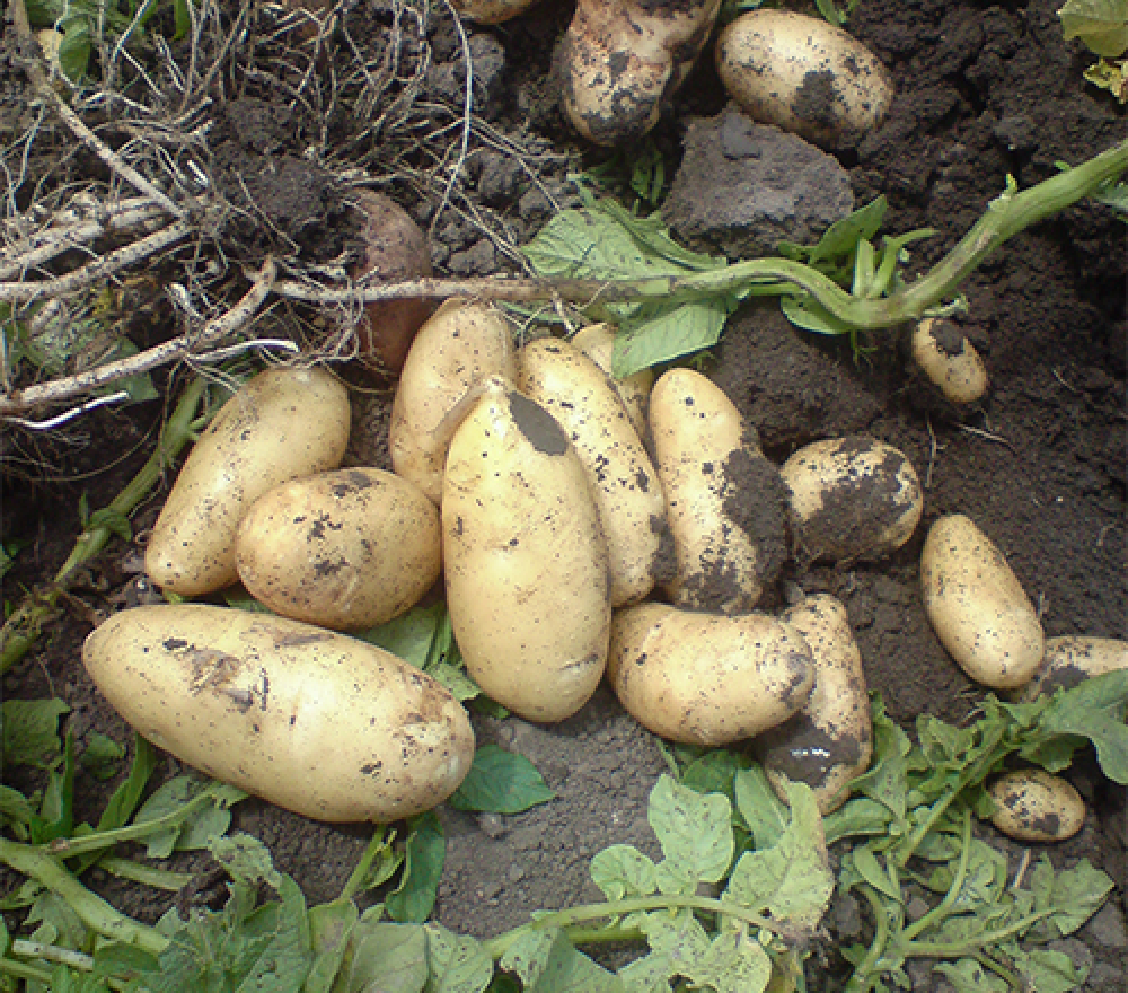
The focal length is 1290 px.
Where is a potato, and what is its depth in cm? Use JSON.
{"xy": [283, 709], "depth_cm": 39.5}
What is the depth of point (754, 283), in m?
0.47
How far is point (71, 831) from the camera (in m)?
0.42
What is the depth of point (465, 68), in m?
0.48
